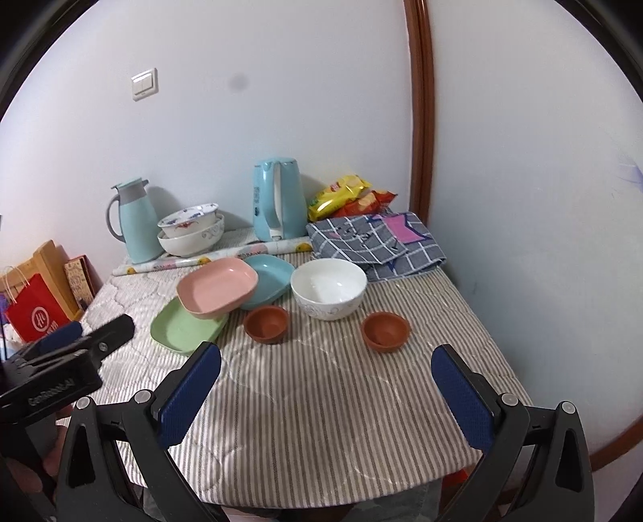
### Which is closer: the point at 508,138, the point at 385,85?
The point at 508,138

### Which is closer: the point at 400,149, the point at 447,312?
The point at 447,312

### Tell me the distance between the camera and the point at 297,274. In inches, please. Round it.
17in

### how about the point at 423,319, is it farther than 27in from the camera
No

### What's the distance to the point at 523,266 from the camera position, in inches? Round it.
15in

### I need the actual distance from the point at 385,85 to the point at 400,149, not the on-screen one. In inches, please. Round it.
8in

